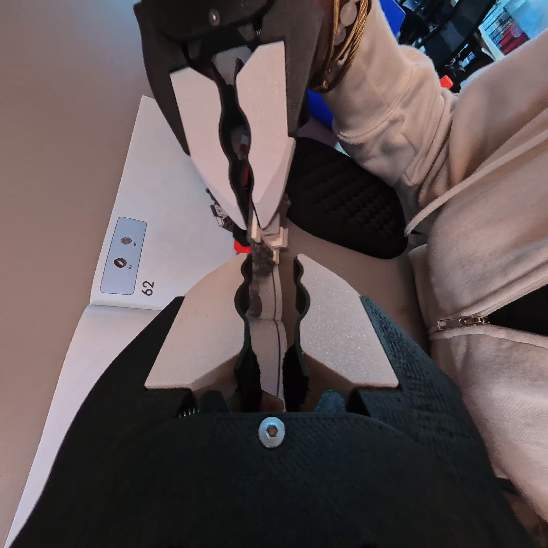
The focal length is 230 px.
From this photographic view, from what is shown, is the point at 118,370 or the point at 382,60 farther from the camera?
the point at 382,60

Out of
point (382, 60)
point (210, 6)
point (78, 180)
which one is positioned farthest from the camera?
point (382, 60)

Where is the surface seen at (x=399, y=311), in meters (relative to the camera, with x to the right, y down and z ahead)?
(0.140, 0.042, 0.257)

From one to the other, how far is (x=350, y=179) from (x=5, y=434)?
1.071 feet

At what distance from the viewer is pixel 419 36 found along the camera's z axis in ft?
7.39

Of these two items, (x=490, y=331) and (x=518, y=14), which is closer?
(x=490, y=331)

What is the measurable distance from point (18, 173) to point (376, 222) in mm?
300

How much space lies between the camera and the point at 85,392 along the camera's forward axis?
0.393ft

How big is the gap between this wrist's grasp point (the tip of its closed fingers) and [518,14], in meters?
6.09

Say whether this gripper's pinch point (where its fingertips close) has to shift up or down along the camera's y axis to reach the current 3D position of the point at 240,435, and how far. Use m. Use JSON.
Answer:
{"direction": "down", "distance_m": 0.044}

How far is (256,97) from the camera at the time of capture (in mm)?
121

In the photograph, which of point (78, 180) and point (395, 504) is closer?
point (395, 504)

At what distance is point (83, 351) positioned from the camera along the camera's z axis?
0.410ft

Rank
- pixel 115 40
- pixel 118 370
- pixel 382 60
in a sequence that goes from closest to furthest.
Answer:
1. pixel 118 370
2. pixel 382 60
3. pixel 115 40

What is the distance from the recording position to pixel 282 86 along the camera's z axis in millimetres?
116

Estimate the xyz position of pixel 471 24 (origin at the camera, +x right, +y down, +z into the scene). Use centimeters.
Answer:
(132.6, -167.7, 154.5)

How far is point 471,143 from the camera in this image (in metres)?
0.22

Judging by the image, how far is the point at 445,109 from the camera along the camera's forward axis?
22.6 centimetres

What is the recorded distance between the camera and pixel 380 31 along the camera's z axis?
0.17 metres

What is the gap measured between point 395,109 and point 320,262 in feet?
0.51

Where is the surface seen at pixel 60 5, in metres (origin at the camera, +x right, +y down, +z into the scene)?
(-0.184, -0.231, 0.198)

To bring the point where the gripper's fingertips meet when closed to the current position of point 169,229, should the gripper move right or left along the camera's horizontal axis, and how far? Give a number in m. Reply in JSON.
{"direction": "left", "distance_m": 0.078}

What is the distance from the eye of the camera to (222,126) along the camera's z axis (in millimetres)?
132

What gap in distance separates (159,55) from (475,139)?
10.60 inches

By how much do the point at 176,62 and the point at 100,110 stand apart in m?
0.10

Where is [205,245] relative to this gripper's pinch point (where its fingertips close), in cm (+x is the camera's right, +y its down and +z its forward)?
(-5.3, -1.3, 3.7)

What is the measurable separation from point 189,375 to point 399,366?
60 mm
